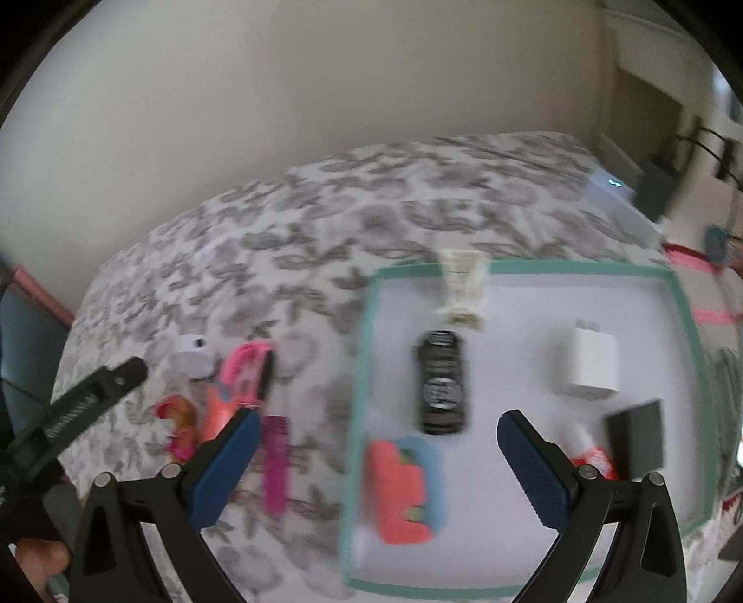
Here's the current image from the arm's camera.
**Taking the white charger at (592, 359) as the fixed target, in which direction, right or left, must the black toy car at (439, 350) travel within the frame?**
right

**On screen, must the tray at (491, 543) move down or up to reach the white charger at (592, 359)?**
up

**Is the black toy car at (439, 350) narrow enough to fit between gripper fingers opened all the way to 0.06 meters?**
yep

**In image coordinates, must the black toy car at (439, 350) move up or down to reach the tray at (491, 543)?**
down

